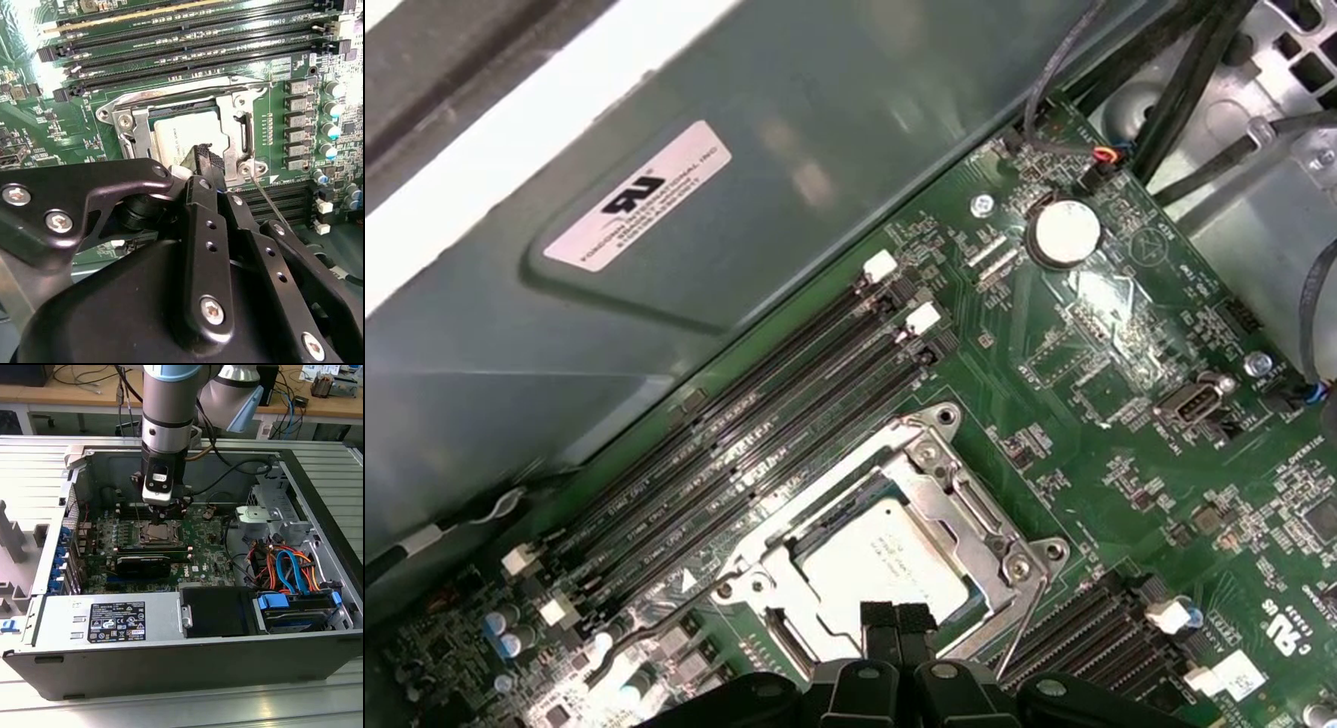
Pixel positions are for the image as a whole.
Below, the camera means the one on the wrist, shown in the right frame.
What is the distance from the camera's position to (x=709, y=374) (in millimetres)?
201

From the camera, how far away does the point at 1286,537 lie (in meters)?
0.19

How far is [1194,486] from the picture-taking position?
191 mm

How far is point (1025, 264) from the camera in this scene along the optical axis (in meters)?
0.20

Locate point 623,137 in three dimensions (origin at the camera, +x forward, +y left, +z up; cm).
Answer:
(7.4, 2.8, 2.9)

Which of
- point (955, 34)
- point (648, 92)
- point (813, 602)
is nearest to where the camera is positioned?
point (648, 92)

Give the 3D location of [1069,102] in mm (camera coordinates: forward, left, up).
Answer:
(195, -72, 88)

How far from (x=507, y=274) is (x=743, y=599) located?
0.479 ft

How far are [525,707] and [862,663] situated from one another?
0.16m

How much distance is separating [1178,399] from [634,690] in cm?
19.7

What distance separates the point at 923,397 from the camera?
19.7 centimetres

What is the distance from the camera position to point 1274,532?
18.9cm

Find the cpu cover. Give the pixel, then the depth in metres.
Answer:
(965, 483), 0.190 metres

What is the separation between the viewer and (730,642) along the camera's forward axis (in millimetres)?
200

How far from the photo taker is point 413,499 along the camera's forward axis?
138 mm

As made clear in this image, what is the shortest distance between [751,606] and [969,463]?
0.09 meters

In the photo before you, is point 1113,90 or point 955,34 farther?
point 1113,90
